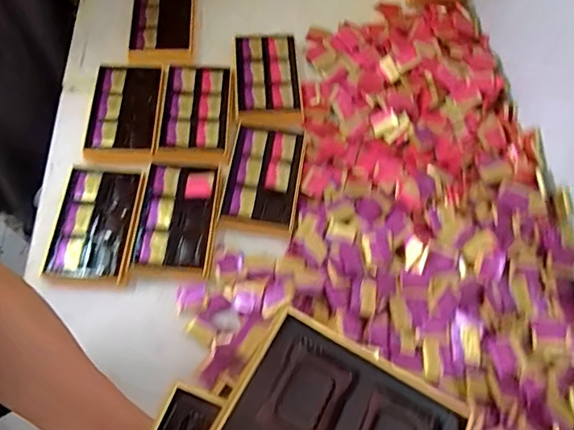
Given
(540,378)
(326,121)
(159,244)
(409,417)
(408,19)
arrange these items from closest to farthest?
(409,417) < (540,378) < (159,244) < (326,121) < (408,19)

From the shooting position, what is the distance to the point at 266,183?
2.189 ft

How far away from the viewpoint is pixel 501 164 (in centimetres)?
63.4

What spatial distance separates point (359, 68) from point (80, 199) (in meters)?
0.491

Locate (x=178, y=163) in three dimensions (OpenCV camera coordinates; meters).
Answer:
(-0.158, -0.075, 0.673)

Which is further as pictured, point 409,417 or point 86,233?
point 86,233

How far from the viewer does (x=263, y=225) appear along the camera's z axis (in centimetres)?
63.5

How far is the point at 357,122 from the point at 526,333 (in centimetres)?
39.2

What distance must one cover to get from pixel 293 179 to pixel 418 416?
19.41 inches

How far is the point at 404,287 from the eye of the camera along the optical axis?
599mm

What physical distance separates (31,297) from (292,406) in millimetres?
288

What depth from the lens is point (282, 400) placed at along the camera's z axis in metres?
0.213

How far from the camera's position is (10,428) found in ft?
1.734

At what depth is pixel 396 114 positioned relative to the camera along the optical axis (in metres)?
0.739

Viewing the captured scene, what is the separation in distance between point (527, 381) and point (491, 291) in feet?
0.360

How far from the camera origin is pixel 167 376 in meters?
0.583

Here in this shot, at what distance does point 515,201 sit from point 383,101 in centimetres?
26.3

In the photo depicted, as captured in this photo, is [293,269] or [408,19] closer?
[293,269]

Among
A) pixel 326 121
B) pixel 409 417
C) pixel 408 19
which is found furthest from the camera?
pixel 408 19

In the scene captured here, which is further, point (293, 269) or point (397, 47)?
point (397, 47)

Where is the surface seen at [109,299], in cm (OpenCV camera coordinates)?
(-23.4, 11.1, 60.6)

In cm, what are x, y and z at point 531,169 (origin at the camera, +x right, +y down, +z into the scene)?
(32.9, -6.1, 62.0)

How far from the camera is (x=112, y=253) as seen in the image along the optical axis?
0.625 meters
